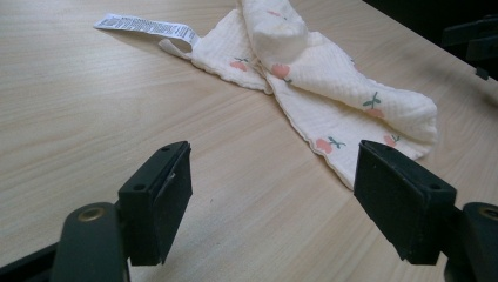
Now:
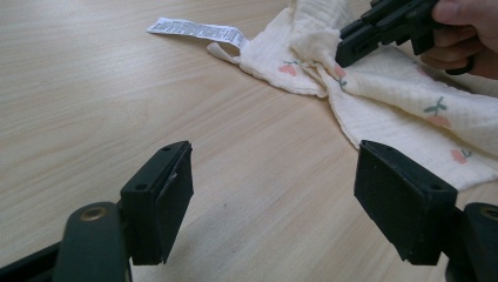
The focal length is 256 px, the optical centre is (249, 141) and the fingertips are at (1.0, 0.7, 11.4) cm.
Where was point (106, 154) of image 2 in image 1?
[98, 147]
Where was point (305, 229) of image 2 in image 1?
[286, 225]
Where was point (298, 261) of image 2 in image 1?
[278, 254]
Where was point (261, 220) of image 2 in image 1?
[244, 215]
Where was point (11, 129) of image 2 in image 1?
[3, 118]
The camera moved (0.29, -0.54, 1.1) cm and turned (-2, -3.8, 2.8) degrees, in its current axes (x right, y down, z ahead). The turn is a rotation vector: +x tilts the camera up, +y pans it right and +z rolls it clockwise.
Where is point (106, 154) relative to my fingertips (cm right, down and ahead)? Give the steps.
In image 1: (98, 147)
Lens distortion: small
Corrected for the turn = (98, 147) rotated by (2, 3.8, -2.8) degrees = (120, 145)
Shift in x = 120 − 106 = 14 px
Pixels from centre = 120 − 249 = -129 px
Depth = (focal length × move right − pixels from centre × move ahead) ÷ shift = (256 × 0.29 − (-129) × 1.1) ÷ 14 = (74.24 − (-141.9)) ÷ 14 = 216.14 ÷ 14 = 15.4 cm
Right of the camera = (x − centre x) × depth ÷ focal length = (106 − 249) × 15.4 ÷ 256 = -8.6 cm
Down from the camera = (y − centre y) × depth ÷ focal length = (154 − 141) × 15.4 ÷ 256 = 0.8 cm
From the fingertips = (right, down, depth) − fingertips = (-8.6, 0.8, 15.4) − (1.0, 0.7, 11.4) = (-9.6, 0.1, 4.0) cm
Between the fingers? no
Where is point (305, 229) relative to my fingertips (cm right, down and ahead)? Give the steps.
In image 1: (286, 225)
Lens distortion: small
Corrected for the turn = (286, 225) rotated by (2, 3.8, -2.8) degrees = (307, 214)
Shift in y = 214 − 229 = -15 px
Pixels from centre = 214 − 141 = 73 px
Depth = (focal length × move down − pixels from centre × move ahead) ÷ shift = (256 × (-0.54) − 73 × 1.1) ÷ (-15) = (-138.24 − 80.3) ÷ (-15) = -218.54 ÷ (-15) = 14.6 cm
Right of the camera = (x − centre x) × depth ÷ focal length = (305 − 249) × 14.6 ÷ 256 = 3.2 cm
Down from the camera = (y − centre y) × depth ÷ focal length = (229 − 141) × 14.6 ÷ 256 = 5.0 cm
From the fingertips = (right, down, depth) − fingertips = (3.2, 5.0, 14.6) − (1.0, 0.7, 11.4) = (2.2, 4.3, 3.2) cm
Between the fingers? no
